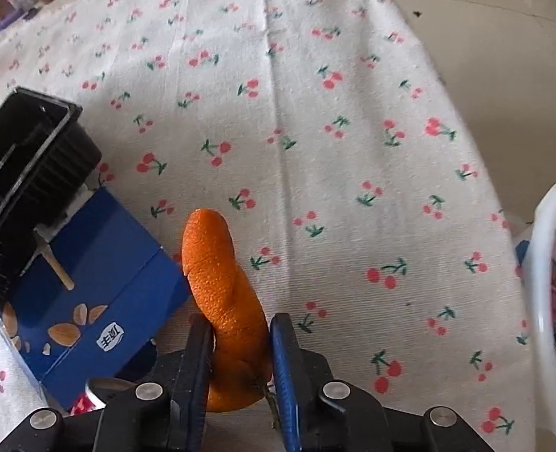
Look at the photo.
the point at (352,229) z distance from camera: 154mm
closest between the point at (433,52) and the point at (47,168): the point at (47,168)
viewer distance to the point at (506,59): 592mm
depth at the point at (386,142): 172mm
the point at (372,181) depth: 162mm
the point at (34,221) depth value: 132mm
